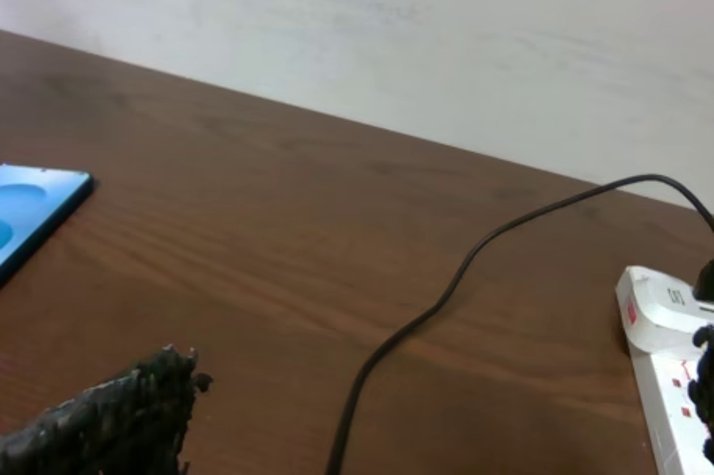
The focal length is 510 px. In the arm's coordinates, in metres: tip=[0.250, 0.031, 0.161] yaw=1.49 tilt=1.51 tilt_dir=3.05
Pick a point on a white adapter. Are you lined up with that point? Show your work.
White adapter: pixel (663, 316)
Spot straight below the gripper: below the picture
Error right in the picture: about 0.168 m
Error up in the picture: about 0.185 m
Picture right, in the arm's axes = (cos(yaw), sin(yaw)) = (cos(1.49), sin(1.49)) = (0.081, 0.997)
Picture up, in the arm's axes = (-sin(yaw), cos(yaw)) = (-0.997, 0.081)
Move = error right * picture right + error up * picture up = 0.168 * (0.081, 0.997) + 0.185 * (-0.997, 0.081) = (-0.171, 0.182) m
Goal = tip + move = (0.250, 0.031) + (-0.171, 0.182) = (0.079, 0.213) m
Distance to move = sqrt((-0.171)^2 + 0.182^2) = 0.250 m
Lined up (within 0.02 m)? 0.250 >= 0.02, so no
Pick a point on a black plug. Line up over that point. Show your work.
Black plug: pixel (711, 282)
Spot straight below the gripper: below the picture
Error right in the picture: about 0.201 m
Error up in the picture: about 0.205 m
Picture right, in the arm's axes = (cos(yaw), sin(yaw)) = (cos(1.49), sin(1.49)) = (0.081, 0.997)
Picture up, in the arm's axes = (-sin(yaw), cos(yaw)) = (-0.997, 0.081)
Move = error right * picture right + error up * picture up = 0.201 * (0.081, 0.997) + 0.205 * (-0.997, 0.081) = (-0.188, 0.217) m
Goal = tip + move = (0.250, 0.031) + (-0.188, 0.217) = (0.062, 0.248) m
Distance to move = sqrt((-0.188)^2 + 0.217^2) = 0.287 m
Lined up before moving (within 0.02 m)? 0.287 >= 0.02, so no
